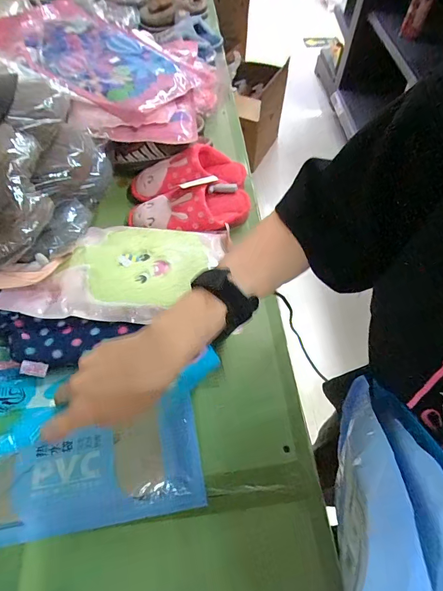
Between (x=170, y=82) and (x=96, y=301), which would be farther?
(x=170, y=82)

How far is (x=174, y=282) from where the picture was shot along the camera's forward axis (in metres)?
0.508

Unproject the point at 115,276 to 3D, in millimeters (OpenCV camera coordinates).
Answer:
(-146, -27, 503)

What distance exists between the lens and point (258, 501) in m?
0.424

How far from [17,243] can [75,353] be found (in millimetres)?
151

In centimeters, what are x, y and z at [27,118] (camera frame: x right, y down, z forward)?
(-24.7, -22.7, 46.3)

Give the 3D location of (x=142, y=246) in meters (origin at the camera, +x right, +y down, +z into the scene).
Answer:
(-0.118, -0.073, 0.543)

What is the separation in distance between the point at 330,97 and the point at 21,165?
6.645 ft

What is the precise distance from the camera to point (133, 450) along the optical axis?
44.6 cm

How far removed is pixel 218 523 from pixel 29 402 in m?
0.253

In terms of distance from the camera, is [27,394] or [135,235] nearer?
[27,394]

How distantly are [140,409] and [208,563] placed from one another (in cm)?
22.0

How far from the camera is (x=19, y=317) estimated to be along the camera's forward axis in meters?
0.483

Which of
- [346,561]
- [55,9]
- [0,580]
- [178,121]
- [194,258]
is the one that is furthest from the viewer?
[55,9]

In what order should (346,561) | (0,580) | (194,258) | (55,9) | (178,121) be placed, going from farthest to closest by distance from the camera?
(55,9), (178,121), (194,258), (0,580), (346,561)

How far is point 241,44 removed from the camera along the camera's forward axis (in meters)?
1.581

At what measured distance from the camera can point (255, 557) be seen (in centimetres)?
39.8

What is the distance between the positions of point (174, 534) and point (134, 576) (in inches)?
2.11

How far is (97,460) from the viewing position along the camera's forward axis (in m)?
0.438

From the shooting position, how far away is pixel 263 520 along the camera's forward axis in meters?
0.414

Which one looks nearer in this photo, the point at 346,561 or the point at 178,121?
the point at 346,561

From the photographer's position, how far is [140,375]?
1.003 ft

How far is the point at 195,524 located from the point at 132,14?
118.2 centimetres
